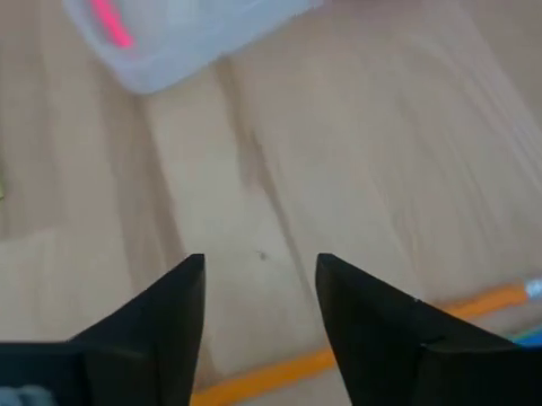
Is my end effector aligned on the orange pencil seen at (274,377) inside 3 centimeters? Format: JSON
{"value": false}
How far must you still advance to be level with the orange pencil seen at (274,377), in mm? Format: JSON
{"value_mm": 12}
